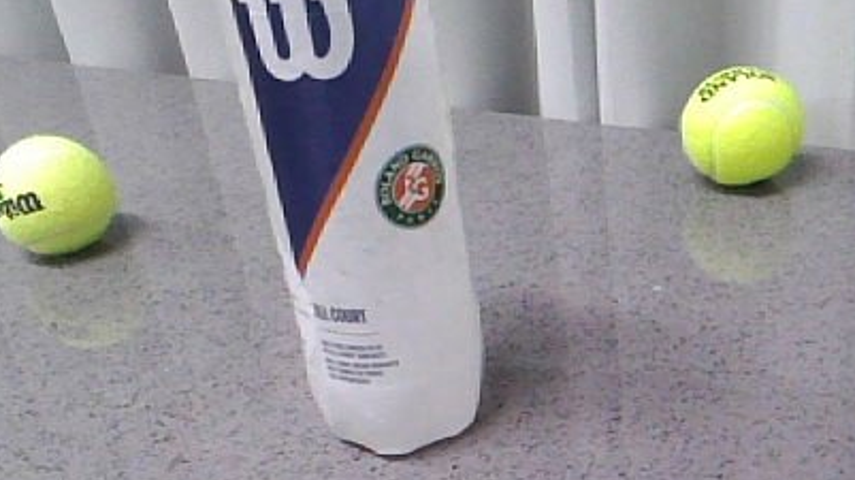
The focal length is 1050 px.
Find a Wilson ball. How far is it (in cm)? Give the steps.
Pixel: (52, 193)
Edge pixels: (25, 245), (76, 144)
Apparent size = sqrt((76 - 25)^2 + (245 - 144)^2) = 113 px
Actual size: about 6.3 cm
Distance from the camera = focal length * actual size / apparent size = 1050 * 6.3 / 113 = 58.5 cm
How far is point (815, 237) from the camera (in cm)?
55.4
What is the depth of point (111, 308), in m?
0.56
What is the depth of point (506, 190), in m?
0.64
